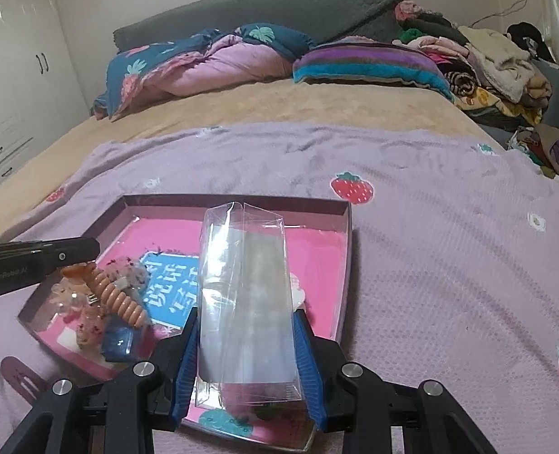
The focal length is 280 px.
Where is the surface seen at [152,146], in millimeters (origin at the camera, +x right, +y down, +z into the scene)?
(-275, -183, 554)

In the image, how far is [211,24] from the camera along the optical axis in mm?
1543

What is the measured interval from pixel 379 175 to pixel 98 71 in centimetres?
281.6

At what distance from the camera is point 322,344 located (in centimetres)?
8.9

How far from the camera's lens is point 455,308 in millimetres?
193

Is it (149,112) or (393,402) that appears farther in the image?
(149,112)

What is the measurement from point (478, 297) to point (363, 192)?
18.9 centimetres

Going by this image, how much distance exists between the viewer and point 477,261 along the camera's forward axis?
0.738 feet

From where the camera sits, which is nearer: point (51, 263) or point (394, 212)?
point (51, 263)

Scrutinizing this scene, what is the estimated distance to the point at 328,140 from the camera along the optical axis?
0.475 meters

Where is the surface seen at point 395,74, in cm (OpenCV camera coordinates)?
(44.3, -56.7, 86.0)

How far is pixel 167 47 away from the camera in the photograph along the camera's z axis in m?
1.067

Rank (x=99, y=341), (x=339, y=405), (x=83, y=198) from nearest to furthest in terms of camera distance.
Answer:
(x=339, y=405) < (x=99, y=341) < (x=83, y=198)

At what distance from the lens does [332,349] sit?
0.087 meters

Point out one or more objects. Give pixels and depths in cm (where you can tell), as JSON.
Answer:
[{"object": "lilac strawberry-print blanket", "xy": [454, 267], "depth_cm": 22.4}, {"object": "maroon snap clip", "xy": [19, 372]}, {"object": "pink-lined tray", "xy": [237, 199]}, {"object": "hair tie", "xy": [114, 299]}, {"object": "upright clear plastic bag", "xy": [246, 295]}]

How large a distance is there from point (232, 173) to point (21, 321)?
0.347m

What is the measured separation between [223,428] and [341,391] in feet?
0.424

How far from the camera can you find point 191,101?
39.86 inches
